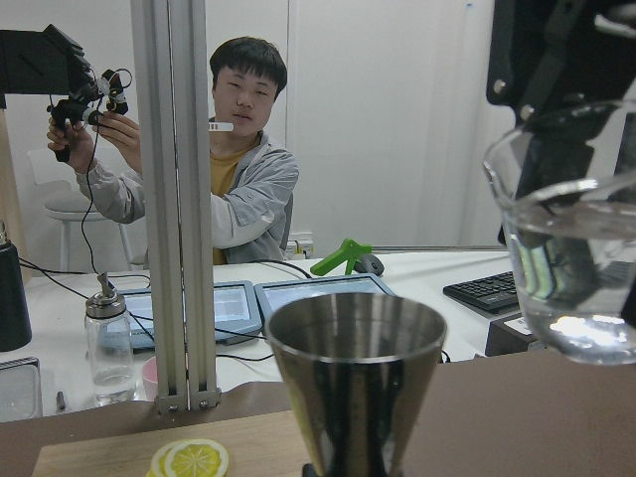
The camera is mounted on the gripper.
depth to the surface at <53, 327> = 89.7 cm
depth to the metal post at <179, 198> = 44.9 cm
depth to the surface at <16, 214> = 103.4 cm
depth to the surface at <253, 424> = 48.4 cm
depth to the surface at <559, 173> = 14.4 cm
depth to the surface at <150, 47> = 40.4 cm
